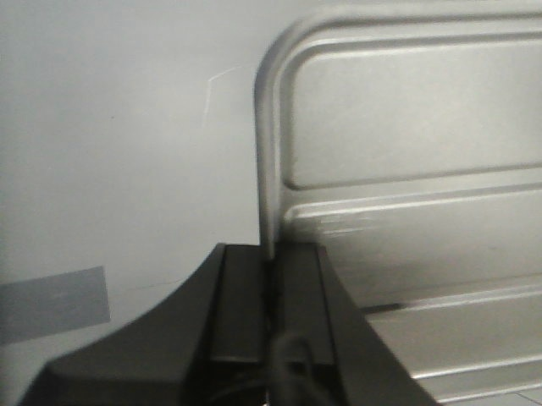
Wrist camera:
Q1. How far back from the lens is the point at column 207, row 342? Tell me briefly.
A1. 7.4 cm.

Q2. Say which is nearer to the lens: the point at column 475, row 307 or the point at column 397, row 103. Tell me briefly.
A2. The point at column 397, row 103, it seems.

Q3. Estimate the real-world distance between the point at column 418, row 365 and the tray at pixel column 406, row 127. Tell me briefly.
A3. 8.2 cm

Q4. How much farther away does the point at column 418, row 365 sit than the tray at pixel column 406, row 127? Tell me briefly.
A4. Just about 2.4 cm.

Q5. The point at column 207, row 342 to the point at column 539, row 214, how far? Tell me briefly.
A5. I'd say 11.7 cm.

Q6. What is the distance between the camera and the point at column 374, row 168? Tell me briefly.
A6. I'd estimate 11.9 cm.

Q7. the point at column 539, row 214 vs the point at column 287, row 275, which is further away
Tell me briefly.
A7. The point at column 539, row 214, by depth.

